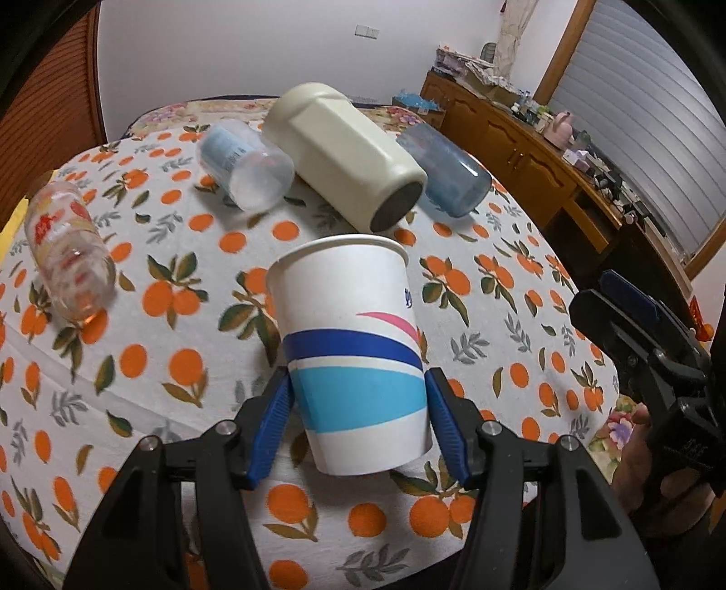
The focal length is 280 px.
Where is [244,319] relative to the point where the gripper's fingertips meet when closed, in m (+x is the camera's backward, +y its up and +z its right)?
(-0.023, 0.024, -0.068)

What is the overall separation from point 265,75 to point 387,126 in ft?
3.738

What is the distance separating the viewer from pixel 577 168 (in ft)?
3.186

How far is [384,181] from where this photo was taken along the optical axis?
167 mm

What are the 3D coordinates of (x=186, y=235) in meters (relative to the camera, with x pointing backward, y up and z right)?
(-0.174, 0.049, -0.130)

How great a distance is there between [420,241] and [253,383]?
17.5 centimetres

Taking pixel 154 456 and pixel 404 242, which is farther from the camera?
pixel 404 242

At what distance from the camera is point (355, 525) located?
0.349 ft

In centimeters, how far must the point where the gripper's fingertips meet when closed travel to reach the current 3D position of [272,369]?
4.9

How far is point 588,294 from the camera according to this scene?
3.45 inches

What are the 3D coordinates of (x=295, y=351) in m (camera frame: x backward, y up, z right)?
(-0.099, -0.018, -0.024)

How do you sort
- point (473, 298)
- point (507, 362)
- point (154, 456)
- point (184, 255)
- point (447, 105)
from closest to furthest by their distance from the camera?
1. point (154, 456)
2. point (184, 255)
3. point (507, 362)
4. point (473, 298)
5. point (447, 105)

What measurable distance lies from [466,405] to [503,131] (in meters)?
1.697

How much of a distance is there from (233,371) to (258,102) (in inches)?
51.16

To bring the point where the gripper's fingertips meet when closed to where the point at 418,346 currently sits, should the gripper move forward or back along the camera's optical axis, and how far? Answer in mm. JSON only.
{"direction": "back", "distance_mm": 23}

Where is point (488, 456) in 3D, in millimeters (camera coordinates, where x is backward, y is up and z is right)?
(-64, -44, 36)

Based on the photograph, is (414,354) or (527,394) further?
(527,394)

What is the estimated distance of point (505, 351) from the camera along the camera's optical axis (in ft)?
0.635

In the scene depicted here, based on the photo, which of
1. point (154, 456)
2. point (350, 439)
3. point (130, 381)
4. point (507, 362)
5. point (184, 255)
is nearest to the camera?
point (154, 456)

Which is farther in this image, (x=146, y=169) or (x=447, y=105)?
(x=447, y=105)

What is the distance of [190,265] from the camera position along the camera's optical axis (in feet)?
0.530

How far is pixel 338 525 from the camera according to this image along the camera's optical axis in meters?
0.105

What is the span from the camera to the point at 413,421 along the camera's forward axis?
0.091m

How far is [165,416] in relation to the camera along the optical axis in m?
0.109

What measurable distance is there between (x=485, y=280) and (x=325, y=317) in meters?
0.185

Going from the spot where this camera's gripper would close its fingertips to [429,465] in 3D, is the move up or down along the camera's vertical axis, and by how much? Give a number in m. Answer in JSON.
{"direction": "down", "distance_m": 0.057}

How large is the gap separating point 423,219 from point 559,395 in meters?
0.205
